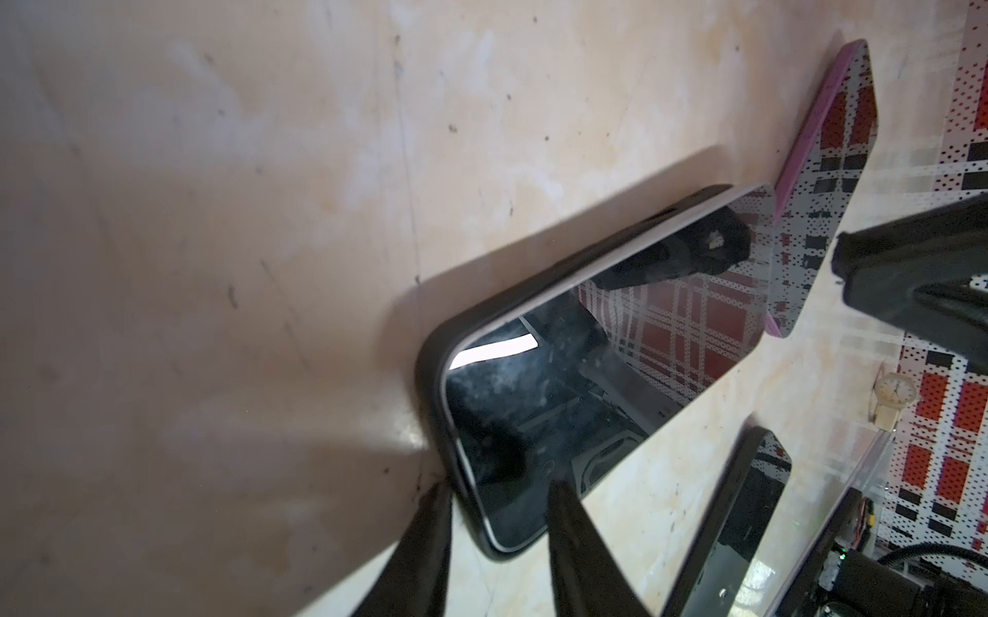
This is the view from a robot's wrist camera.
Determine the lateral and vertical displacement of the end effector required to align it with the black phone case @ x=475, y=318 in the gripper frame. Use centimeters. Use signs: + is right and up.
[-0.5, 4.6]

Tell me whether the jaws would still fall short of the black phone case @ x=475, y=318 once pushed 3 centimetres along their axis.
No

